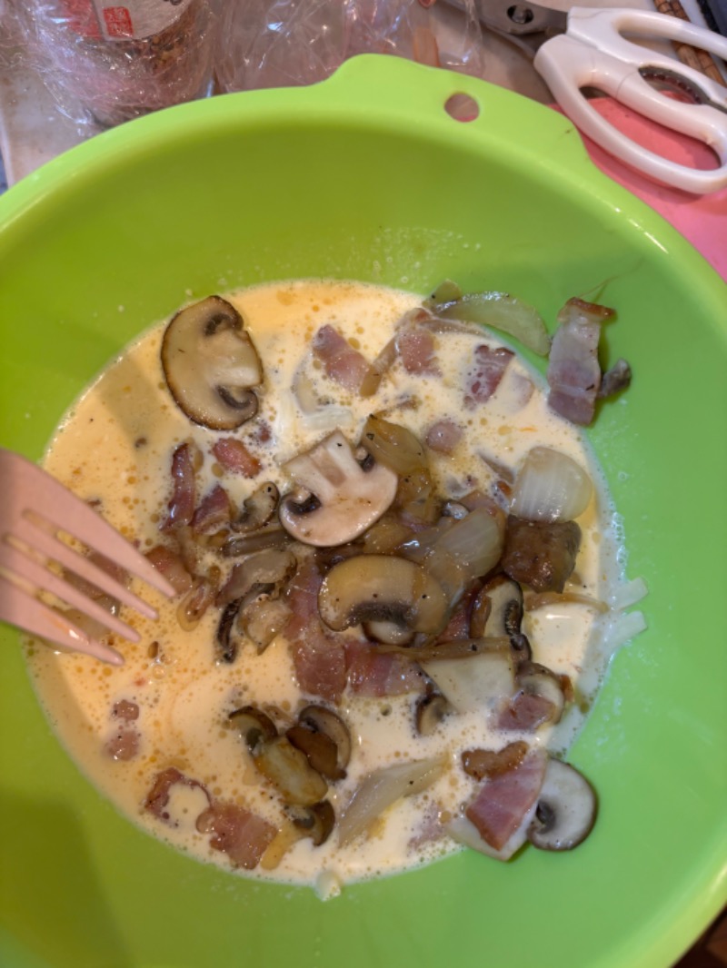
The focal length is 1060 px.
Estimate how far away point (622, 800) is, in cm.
27.0
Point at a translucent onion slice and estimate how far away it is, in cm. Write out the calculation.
Pixel: (502, 318)
Opposite edges: (440, 303), (550, 337)
Span in the image = √((550 - 440)² + (337 - 303)²) = 115 px
Actual span ≈ 3.3 cm
Distance = focal length × actual span / span in the image = 1060 × 3.3 / 115 = 30.4 cm
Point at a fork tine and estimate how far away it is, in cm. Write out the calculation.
Pixel: (85, 525)
Opposite edges: (14, 455), (173, 595)
Span in the image = √((173 - 14)² + (595 - 455)²) = 212 px
Actual span ≈ 4.6 cm
Distance = focal length × actual span / span in the image = 1060 × 4.6 / 212 = 23.0 cm
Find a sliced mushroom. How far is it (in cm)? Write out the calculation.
Pixel: (212, 364)
Opposite edges: (197, 302), (227, 429)
Span in the image = √((227 - 197)² + (429 - 302)²) = 130 px
Actual span ≈ 3.7 cm
Distance = focal length × actual span / span in the image = 1060 × 3.7 / 130 = 30.2 cm
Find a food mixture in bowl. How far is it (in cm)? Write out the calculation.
Pixel: (348, 581)
Opposite edges: (314, 885), (387, 291)
Span in the image = √((387 - 314)² + (885 - 291)²) = 598 px
Actual span ≈ 16.4 cm
Distance = focal length × actual span / span in the image = 1060 × 16.4 / 598 = 29.1 cm
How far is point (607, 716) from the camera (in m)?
0.287
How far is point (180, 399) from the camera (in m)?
0.299
